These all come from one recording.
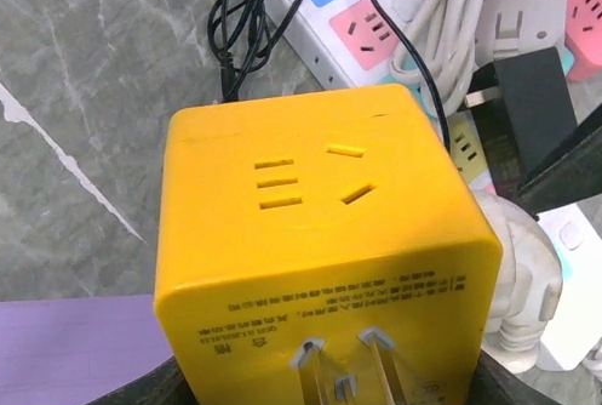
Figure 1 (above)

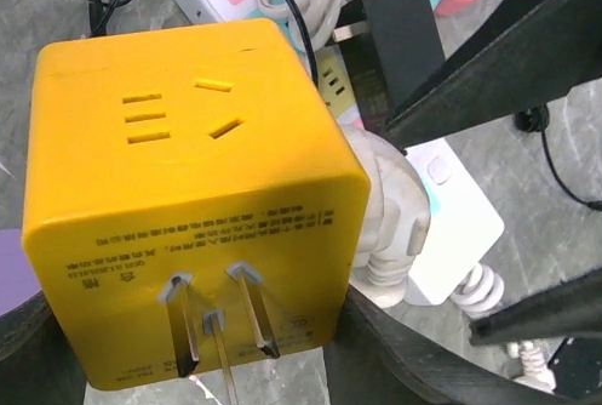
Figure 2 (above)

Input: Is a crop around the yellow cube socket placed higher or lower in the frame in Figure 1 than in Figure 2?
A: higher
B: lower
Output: B
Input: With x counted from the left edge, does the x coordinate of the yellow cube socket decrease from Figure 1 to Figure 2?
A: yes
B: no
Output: A
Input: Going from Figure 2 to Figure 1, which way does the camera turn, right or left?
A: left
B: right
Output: A
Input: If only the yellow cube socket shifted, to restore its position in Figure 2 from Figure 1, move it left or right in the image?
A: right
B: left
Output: B
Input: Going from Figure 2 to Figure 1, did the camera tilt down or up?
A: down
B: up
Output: B
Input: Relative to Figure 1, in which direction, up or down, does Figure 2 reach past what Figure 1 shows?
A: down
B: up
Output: A
